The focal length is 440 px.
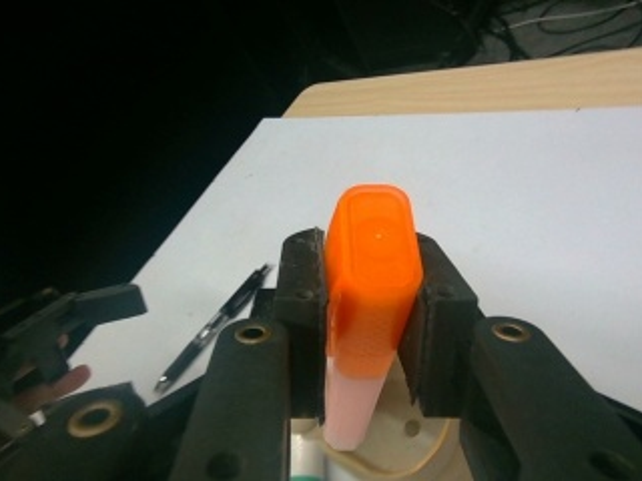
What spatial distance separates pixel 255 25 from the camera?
133.6cm

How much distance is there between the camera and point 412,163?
0.398m

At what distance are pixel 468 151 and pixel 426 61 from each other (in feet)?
4.164

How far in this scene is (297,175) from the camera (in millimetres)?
480

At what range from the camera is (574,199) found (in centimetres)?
29.2

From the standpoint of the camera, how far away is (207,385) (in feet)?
0.194

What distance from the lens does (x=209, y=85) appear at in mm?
1243

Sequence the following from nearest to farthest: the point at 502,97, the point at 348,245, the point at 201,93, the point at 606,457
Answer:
the point at 606,457
the point at 348,245
the point at 502,97
the point at 201,93

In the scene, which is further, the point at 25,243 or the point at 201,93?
the point at 201,93

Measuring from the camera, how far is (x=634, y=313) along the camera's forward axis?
233 mm

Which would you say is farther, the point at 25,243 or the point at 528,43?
the point at 528,43

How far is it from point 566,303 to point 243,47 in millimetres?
1297

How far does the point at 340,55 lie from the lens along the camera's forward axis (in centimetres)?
147.8

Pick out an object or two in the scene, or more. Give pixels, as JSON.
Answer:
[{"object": "black pen", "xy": [215, 327]}]

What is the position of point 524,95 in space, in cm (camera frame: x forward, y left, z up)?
(40.5, -18.9, 13.5)

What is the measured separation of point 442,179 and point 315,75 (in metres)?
1.221

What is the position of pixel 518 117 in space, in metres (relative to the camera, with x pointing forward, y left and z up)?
(0.365, -0.165, 0.103)

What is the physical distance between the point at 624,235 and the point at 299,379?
0.863 ft
